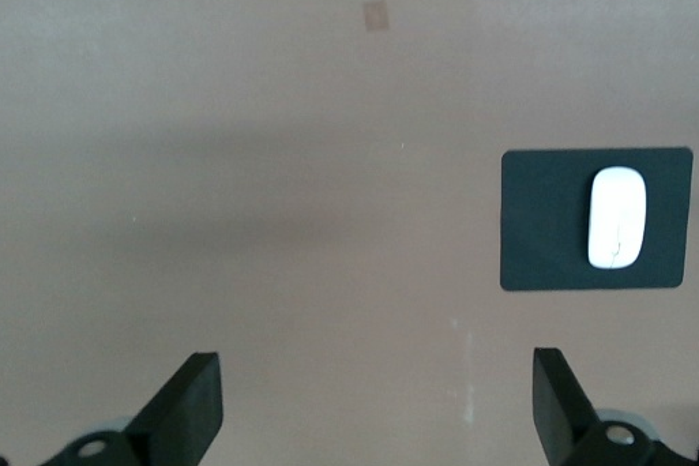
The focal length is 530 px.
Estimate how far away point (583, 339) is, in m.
0.603
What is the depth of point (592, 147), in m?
0.563
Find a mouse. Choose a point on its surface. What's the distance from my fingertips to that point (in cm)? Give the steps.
Where the fingertips would meet: at (379, 359), depth ≈ 16.4 cm
Mouse: at (616, 218), depth ≈ 55.9 cm
Forward = object depth - fingertip depth = 55.9 - 16.4 = 39.5 cm
Right of the fingertips ≈ 22.6 cm
Down from the fingertips ≈ 0.0 cm
Distance = √(forward² + right² + down²) = √(39.5² + 22.6² + 0.0²) = 45.5 cm
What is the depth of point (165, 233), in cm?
58.1
